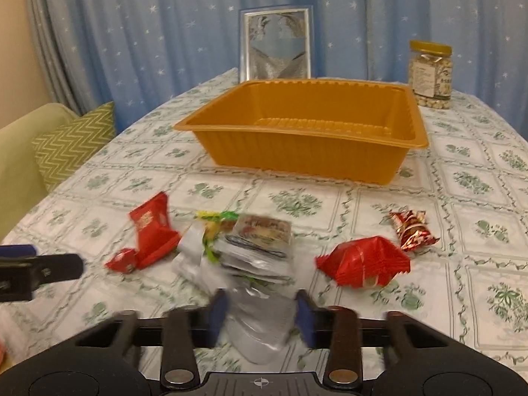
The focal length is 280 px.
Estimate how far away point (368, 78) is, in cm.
68.6
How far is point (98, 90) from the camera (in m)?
1.072
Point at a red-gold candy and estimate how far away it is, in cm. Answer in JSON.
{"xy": [413, 230], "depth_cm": 19.7}
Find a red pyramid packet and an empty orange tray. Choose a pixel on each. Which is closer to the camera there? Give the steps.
Red pyramid packet: pixel (365, 262), depth ≈ 15.0 cm
Empty orange tray: pixel (299, 134), depth ≈ 24.7 cm
Comparison: 15.0 < 24.7
Closer to the camera: red pyramid packet
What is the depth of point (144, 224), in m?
0.231
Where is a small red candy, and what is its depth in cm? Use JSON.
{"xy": [123, 262], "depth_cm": 21.5}
